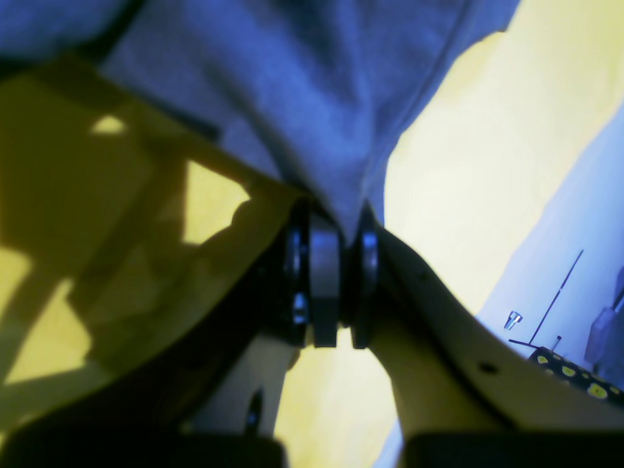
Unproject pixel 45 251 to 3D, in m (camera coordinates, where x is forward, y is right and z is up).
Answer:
(0.093, -0.066, -0.004)

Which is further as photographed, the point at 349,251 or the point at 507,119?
the point at 507,119

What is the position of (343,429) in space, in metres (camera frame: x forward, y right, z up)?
(0.216, 0.020, -0.119)

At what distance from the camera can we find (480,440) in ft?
0.122

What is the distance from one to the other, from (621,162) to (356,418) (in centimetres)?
39.7

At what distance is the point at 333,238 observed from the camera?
92 mm

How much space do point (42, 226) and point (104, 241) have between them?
0.014 m

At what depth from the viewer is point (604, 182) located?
0.354m

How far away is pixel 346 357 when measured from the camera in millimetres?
189

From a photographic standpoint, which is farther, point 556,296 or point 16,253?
point 556,296

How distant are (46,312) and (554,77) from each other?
0.273 m

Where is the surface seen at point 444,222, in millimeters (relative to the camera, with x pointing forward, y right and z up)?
(196, 75, 6)

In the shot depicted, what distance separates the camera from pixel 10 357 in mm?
97

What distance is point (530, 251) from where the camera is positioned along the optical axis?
0.295 meters

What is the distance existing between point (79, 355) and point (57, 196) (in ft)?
0.157

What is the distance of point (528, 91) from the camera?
19.8 centimetres

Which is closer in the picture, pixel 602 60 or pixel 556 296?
pixel 602 60

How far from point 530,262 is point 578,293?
24.6 centimetres

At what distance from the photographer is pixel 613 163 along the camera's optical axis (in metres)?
0.347

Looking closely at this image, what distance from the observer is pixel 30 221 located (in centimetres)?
8.9

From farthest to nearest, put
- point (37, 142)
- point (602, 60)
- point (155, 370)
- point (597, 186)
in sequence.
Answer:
point (597, 186), point (602, 60), point (37, 142), point (155, 370)

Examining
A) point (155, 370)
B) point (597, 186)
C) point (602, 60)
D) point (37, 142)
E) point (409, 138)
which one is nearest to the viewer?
point (155, 370)

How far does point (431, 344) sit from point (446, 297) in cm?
1.5
